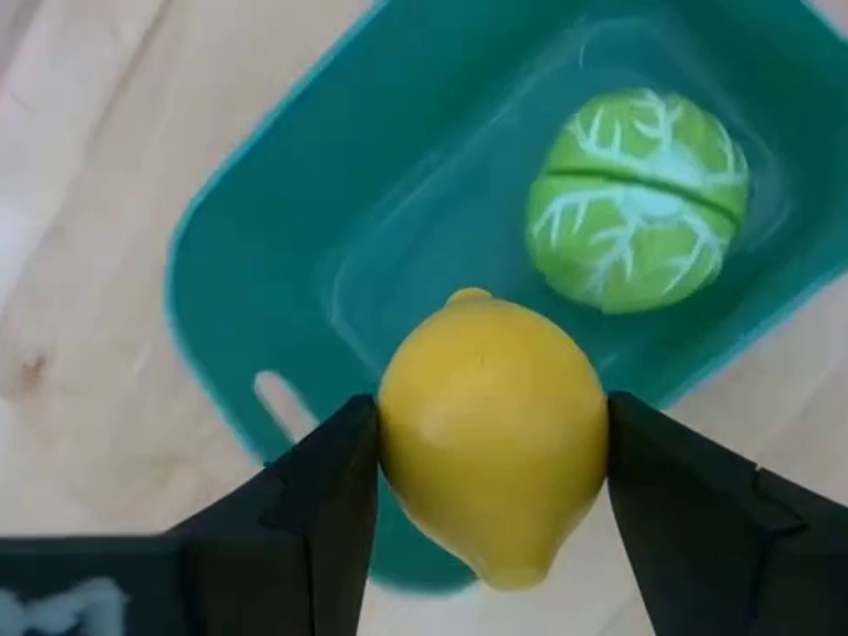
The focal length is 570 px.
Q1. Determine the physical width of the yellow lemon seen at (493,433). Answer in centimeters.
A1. 4.2

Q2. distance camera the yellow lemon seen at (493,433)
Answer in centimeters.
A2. 9.1

